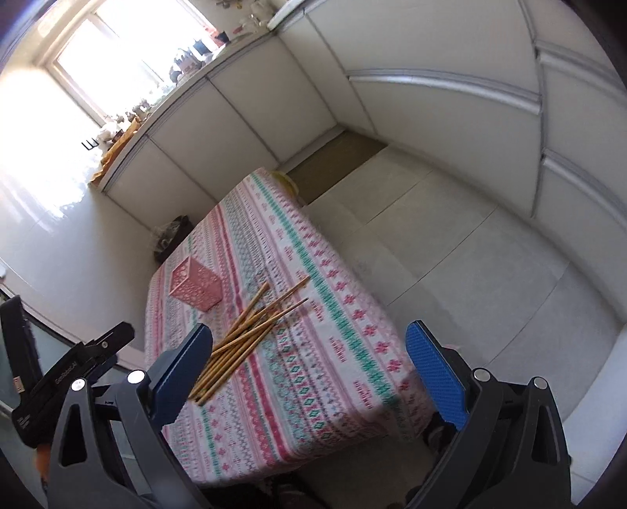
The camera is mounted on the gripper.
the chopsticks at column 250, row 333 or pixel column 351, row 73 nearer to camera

The chopsticks at column 250, row 333 sits closer.

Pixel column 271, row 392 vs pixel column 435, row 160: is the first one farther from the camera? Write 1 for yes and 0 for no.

0

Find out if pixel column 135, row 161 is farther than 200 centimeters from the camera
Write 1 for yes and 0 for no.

0

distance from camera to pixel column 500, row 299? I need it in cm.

About 46.0 centimeters.

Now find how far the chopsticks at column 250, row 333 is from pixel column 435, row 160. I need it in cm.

Roughly 77.7 centimeters in a straight line.

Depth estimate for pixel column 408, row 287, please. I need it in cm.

62.6 centimeters.

